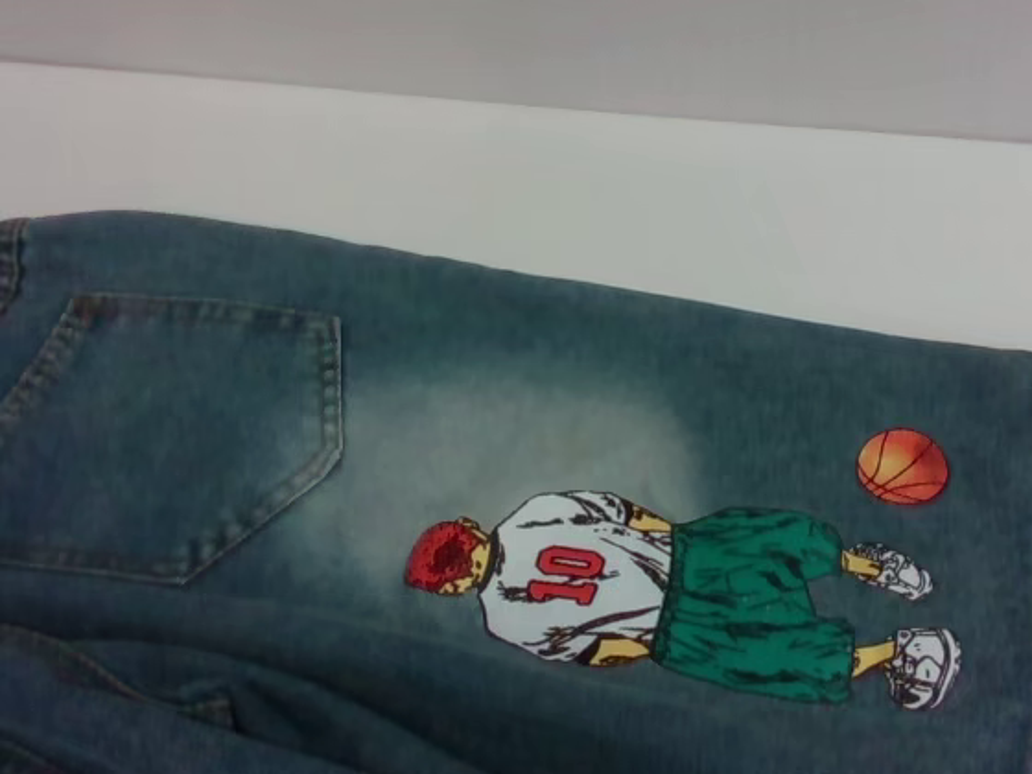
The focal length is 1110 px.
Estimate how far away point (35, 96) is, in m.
0.54
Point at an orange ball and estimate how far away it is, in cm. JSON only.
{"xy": [903, 469], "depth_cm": 34.8}
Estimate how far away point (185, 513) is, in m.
0.37
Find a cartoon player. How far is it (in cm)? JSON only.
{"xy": [592, 581], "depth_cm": 34.0}
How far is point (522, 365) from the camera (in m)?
0.39
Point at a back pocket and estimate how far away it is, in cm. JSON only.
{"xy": [166, 422], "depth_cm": 39.7}
